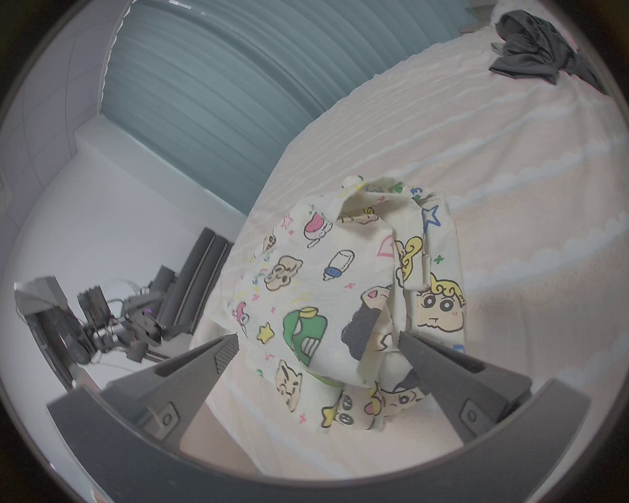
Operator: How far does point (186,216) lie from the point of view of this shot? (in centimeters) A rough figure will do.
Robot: Around 167 cm.
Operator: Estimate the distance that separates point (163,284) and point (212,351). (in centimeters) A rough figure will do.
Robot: Around 196 cm.
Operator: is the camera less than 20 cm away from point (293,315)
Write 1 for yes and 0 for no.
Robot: 1
